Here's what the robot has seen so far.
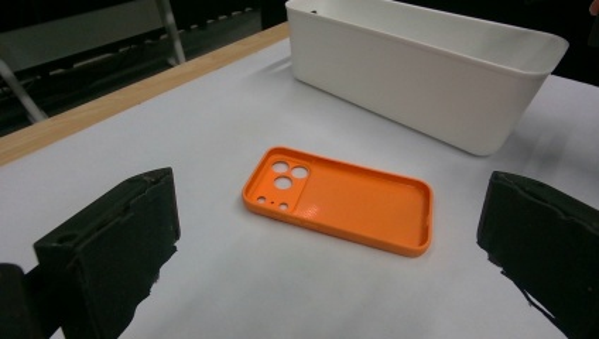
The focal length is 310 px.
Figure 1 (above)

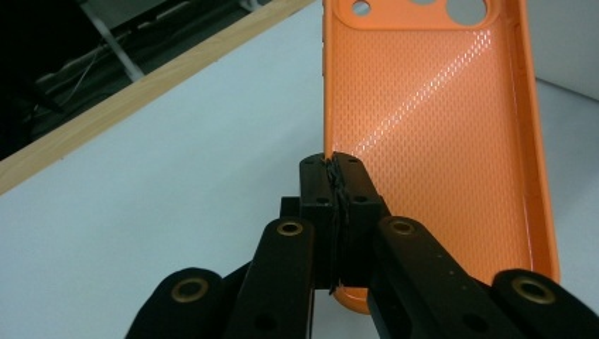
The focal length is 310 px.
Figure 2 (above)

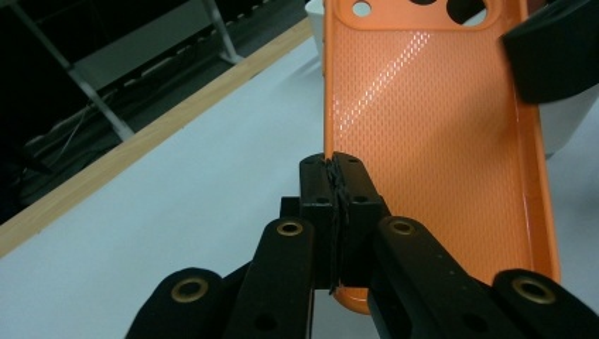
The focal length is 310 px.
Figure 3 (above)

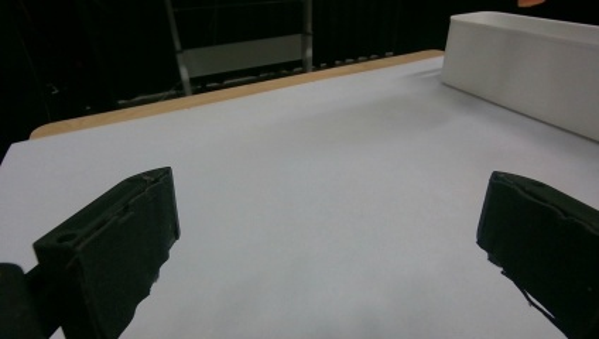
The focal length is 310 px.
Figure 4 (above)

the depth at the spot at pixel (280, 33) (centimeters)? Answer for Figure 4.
201 cm.
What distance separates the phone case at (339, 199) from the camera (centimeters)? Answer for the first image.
26 cm.
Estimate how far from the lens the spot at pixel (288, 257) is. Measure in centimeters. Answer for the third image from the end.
6 cm.
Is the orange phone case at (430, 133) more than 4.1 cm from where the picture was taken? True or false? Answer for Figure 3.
True.
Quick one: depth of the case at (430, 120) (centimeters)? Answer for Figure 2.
10 cm.
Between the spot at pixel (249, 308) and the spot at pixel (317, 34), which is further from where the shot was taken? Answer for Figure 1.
The spot at pixel (317, 34).
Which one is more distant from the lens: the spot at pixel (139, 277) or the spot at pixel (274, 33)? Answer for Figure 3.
The spot at pixel (274, 33).
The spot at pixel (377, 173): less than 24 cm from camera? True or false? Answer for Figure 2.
True.
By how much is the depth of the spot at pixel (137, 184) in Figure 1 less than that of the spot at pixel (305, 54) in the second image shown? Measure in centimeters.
27 cm.
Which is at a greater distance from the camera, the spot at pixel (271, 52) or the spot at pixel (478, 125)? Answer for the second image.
The spot at pixel (271, 52).
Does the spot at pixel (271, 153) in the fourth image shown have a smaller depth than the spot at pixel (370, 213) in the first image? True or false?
False.
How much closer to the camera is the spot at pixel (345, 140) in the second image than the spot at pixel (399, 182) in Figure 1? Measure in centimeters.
17 cm.
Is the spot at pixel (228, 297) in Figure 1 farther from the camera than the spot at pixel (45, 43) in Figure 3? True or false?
False.
